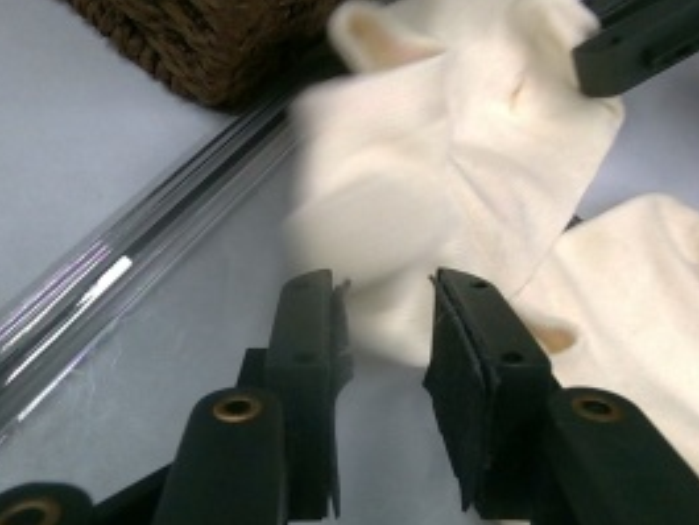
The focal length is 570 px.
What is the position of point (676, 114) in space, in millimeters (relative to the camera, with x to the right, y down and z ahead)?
(129, -58, 232)

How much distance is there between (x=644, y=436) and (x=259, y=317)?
88 millimetres

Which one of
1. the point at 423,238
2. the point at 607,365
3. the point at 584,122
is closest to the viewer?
the point at 423,238

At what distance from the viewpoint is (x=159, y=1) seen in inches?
5.00

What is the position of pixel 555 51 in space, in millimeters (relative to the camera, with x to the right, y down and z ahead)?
(62, -63, 176)

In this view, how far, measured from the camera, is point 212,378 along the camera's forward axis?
12.3 centimetres

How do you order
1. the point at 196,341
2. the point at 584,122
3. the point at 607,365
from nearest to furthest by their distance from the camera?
the point at 196,341 → the point at 607,365 → the point at 584,122

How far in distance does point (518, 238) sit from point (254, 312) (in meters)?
0.07

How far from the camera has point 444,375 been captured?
0.295 ft

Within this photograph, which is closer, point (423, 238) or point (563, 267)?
point (423, 238)

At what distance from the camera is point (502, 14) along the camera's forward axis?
0.17 m

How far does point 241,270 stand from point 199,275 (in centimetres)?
1.0

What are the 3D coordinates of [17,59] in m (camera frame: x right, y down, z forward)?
(-0.080, -0.049, 0.136)

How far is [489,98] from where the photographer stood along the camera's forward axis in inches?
6.79

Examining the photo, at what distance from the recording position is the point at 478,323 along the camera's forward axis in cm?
8.2

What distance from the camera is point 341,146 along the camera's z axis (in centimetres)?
9.9

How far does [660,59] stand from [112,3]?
6.04 inches

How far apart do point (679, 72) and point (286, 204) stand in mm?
193

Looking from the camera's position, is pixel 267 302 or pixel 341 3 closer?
pixel 267 302

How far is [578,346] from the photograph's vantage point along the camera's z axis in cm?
15.1

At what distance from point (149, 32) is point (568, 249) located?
12.8 cm

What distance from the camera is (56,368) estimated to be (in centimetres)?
11.2

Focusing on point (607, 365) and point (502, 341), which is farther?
point (607, 365)
